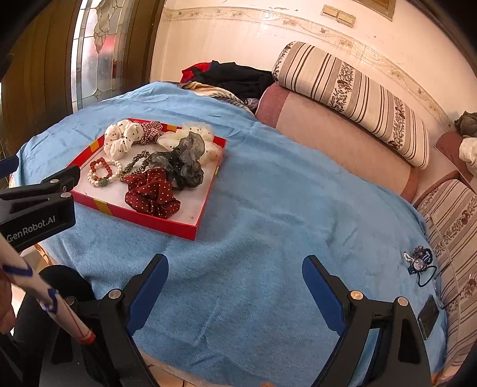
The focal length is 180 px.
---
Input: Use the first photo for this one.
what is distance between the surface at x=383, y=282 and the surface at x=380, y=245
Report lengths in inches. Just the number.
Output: 4.3
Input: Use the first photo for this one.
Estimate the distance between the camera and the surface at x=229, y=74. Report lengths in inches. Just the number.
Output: 27.5
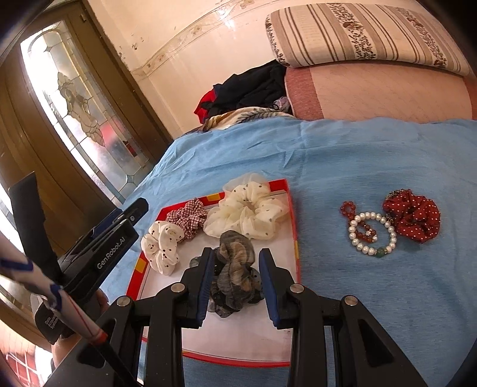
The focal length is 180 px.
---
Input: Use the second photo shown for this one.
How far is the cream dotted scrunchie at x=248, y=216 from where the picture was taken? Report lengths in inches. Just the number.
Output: 10.3
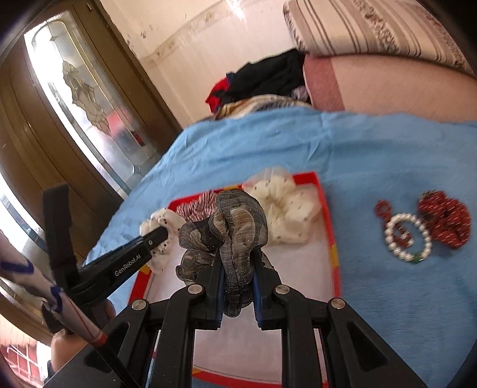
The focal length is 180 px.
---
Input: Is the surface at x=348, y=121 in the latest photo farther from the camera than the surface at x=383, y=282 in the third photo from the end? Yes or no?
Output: yes
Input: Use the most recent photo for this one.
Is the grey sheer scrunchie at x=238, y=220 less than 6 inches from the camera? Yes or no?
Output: yes
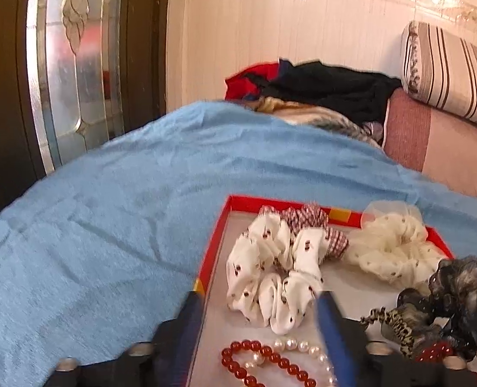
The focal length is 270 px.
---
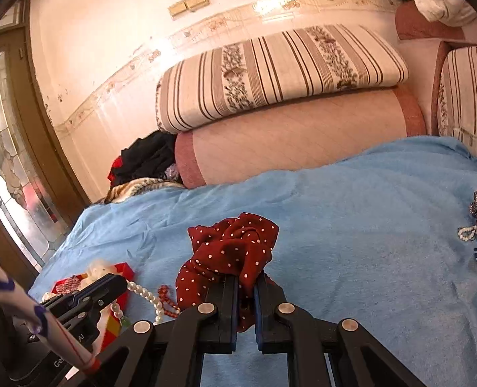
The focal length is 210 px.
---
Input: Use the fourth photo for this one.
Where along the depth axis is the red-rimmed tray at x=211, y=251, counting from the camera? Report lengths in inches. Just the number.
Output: 8.7
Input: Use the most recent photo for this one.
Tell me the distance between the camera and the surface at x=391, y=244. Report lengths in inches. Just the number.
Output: 8.5
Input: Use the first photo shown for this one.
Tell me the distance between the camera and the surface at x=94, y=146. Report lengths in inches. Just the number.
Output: 10.8
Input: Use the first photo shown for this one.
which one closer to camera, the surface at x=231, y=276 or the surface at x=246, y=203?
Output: surface at x=231, y=276
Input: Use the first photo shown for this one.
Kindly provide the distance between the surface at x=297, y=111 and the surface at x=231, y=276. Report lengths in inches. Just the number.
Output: 25.1
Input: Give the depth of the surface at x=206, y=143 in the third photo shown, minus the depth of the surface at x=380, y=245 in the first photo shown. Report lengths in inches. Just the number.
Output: 8.7
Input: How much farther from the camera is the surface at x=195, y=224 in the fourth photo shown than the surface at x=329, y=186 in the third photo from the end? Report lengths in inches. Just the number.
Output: 1.8
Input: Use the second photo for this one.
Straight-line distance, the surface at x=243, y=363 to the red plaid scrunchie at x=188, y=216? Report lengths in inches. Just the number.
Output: 9.8
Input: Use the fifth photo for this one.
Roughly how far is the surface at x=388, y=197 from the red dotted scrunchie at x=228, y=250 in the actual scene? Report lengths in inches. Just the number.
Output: 12.9
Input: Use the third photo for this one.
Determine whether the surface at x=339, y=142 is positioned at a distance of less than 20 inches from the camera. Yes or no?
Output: yes
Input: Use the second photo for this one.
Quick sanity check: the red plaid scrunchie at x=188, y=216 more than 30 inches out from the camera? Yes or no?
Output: no
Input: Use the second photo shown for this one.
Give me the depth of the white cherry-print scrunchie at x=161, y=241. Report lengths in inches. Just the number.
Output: 10.1
